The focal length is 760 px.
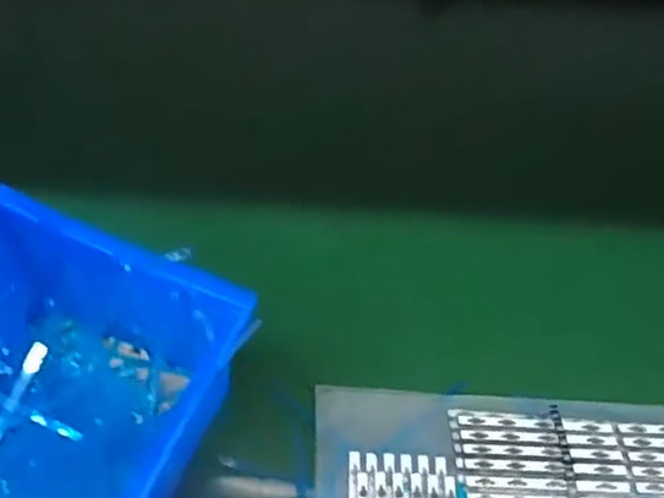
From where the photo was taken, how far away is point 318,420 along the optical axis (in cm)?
29.6

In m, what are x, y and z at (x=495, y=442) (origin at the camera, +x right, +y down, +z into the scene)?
(0.063, 0.076, 0.293)

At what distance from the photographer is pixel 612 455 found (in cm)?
29.3

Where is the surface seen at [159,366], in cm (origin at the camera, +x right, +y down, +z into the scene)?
(-6.7, 4.6, 28.5)

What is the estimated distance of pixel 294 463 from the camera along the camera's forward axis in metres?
0.283

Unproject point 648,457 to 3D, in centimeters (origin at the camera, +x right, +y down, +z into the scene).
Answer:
(12.0, 8.1, 29.5)

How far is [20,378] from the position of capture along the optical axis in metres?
0.263

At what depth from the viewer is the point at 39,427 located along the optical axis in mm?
258

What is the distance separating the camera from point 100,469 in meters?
0.254

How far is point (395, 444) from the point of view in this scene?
0.949 feet

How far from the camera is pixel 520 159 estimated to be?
549mm

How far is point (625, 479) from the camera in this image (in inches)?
11.28
